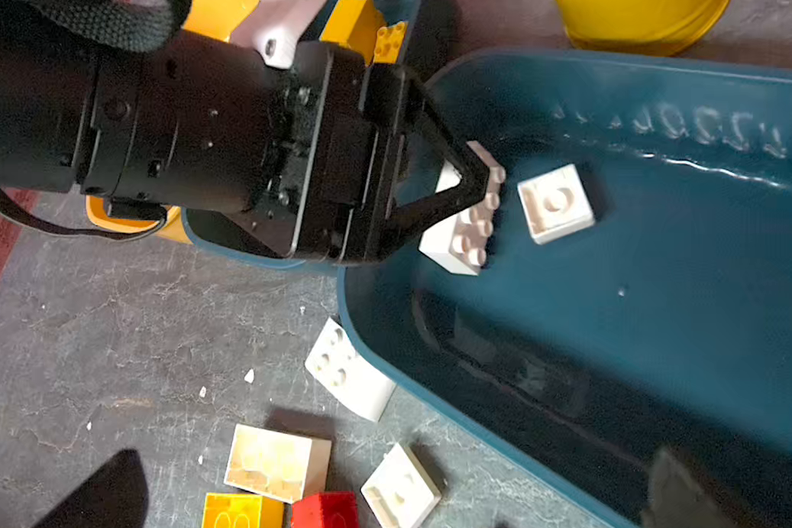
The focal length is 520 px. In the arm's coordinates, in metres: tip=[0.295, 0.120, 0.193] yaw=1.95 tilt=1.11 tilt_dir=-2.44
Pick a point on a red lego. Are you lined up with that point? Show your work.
Red lego: pixel (324, 516)
Spot straight below the gripper: (565, 498)
Gap right in the picture ≈ -0.137 m
Gap up in the picture ≈ -0.003 m
Picture right, in the arm's axes = (cos(yaw), sin(yaw)) = (cos(1.95), sin(1.95)) = (-0.370, 0.929)
Picture up, in the arm's axes = (-sin(yaw), cos(yaw)) = (-0.929, -0.370)
Move = gap right × picture right + gap up × picture up = -0.137 × (-0.370, 0.929) + (-0.003) × (-0.929, -0.370) = (0.053, -0.126) m
Target = tip + move = (0.295, 0.120) + (0.053, -0.126) = (0.348, -0.006) m
Length of the move = √(0.053² + (-0.126)²) = 0.137 m
Lined up (within 0.02 m)? 0.137 ≥ 0.02, so no
